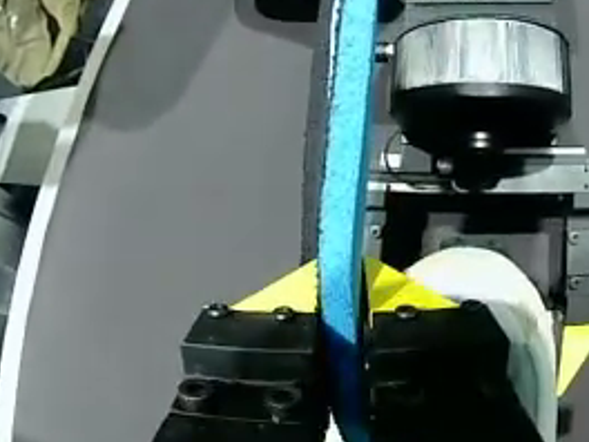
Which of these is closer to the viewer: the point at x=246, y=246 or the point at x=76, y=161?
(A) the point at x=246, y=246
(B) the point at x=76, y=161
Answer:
(A)
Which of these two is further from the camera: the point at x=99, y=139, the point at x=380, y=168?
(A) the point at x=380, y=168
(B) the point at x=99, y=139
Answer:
(B)
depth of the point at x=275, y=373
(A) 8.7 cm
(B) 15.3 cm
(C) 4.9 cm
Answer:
(A)
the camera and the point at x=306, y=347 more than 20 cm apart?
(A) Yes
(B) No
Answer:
(B)
